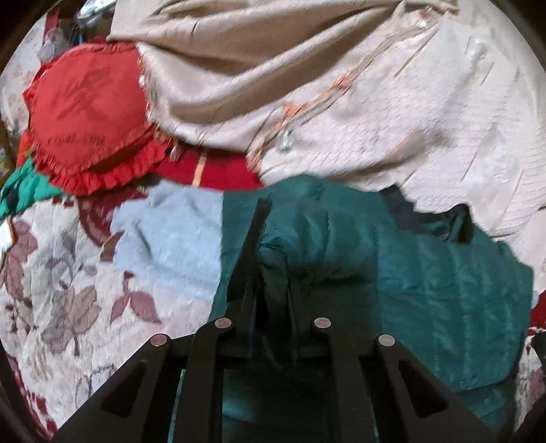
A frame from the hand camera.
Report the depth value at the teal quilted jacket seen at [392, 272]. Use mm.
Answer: 145
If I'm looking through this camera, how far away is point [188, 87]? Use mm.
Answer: 252
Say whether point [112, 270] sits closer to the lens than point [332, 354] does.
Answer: no
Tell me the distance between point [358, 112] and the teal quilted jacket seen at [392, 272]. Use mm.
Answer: 207
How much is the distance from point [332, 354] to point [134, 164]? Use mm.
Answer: 399
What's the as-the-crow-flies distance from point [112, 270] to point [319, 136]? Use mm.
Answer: 336
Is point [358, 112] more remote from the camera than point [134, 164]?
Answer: no
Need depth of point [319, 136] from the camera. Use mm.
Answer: 254
